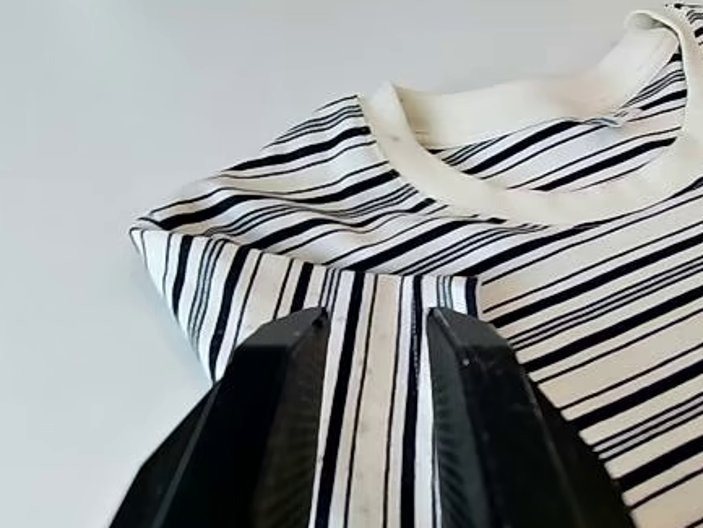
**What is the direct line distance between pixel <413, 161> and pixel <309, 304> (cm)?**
In the real scene, pixel <413, 161> and pixel <309, 304> are separated by 7.6 cm, point to point.

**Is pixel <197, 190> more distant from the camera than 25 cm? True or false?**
false

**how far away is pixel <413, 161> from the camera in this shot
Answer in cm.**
The distance from the camera to pixel <413, 161> comes out to 19.4 cm.

